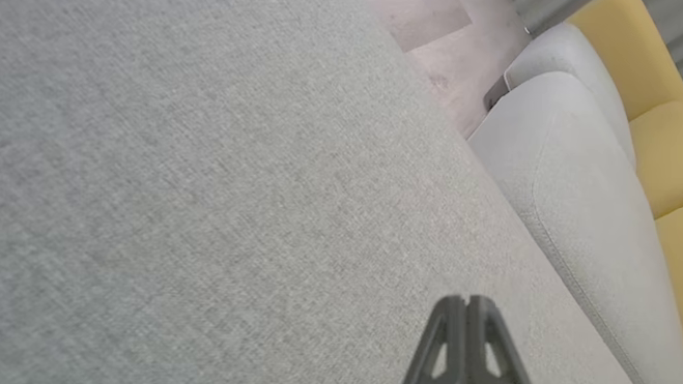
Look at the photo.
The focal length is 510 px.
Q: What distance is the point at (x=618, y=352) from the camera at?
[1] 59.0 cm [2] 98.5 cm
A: [1]
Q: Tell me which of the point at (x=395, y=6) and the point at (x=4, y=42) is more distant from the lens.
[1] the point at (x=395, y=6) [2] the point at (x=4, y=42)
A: [1]
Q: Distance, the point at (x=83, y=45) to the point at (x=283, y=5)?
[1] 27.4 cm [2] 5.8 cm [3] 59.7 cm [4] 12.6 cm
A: [4]
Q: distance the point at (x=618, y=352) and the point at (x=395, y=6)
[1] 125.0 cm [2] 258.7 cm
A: [1]
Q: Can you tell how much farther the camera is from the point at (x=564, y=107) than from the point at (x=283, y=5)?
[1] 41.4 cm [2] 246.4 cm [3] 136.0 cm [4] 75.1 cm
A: [4]
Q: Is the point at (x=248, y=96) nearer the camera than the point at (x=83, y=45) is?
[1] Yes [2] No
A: [2]
